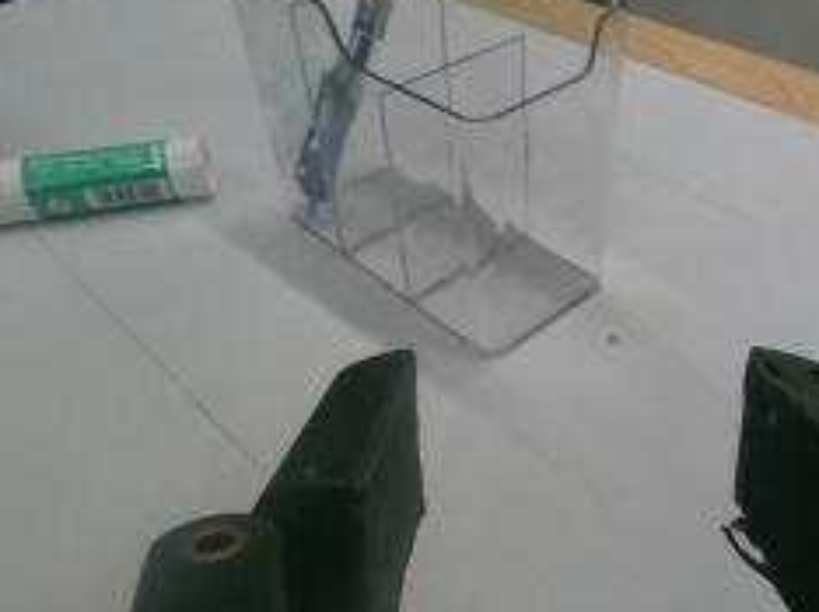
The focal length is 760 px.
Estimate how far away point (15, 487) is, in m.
0.221
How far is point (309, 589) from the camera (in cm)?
7.4
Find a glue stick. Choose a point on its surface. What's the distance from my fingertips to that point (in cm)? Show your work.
Where the fingertips would meet: at (573, 410), depth ≈ 11.2 cm
Glue stick: at (64, 183), depth ≈ 30.6 cm
Ahead = object depth - fingertip depth = 30.6 - 11.2 = 19.4 cm
Right of the fingertips ≈ -19.0 cm
Down from the fingertips ≈ -8.0 cm
Total distance = √(ahead² + right² + down²) = √(19.4² + (-19.0)² + (-8.0)²) = 28.3 cm
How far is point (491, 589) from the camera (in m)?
0.195
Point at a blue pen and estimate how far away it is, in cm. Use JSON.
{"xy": [337, 103], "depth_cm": 23.8}
